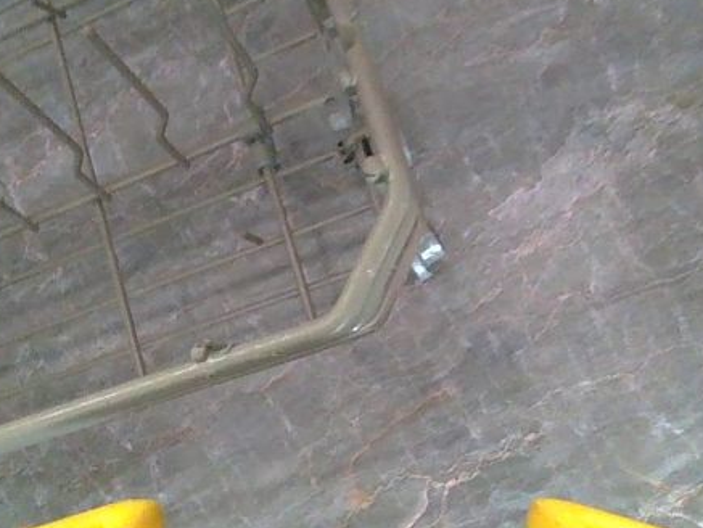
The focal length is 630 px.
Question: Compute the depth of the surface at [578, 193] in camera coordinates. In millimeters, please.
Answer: 297 mm

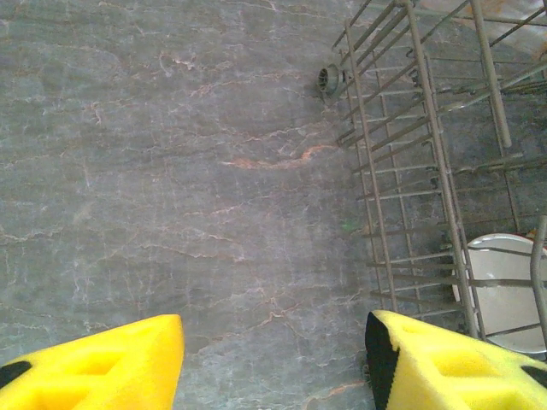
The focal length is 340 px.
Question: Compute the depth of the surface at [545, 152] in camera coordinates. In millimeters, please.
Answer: 501 mm

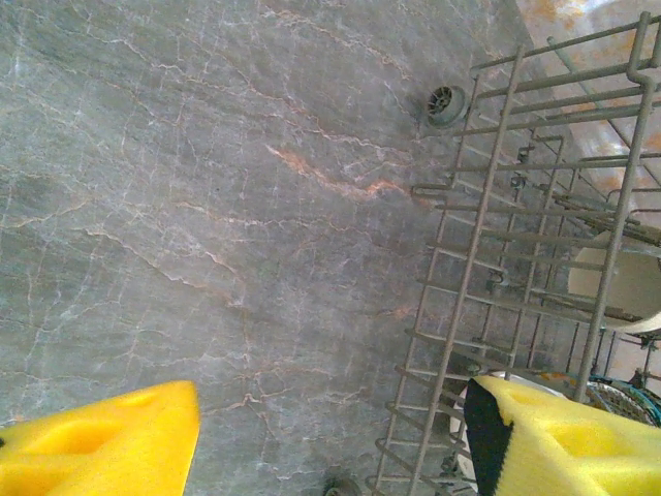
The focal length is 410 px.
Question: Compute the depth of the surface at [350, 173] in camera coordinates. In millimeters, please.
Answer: 308 mm

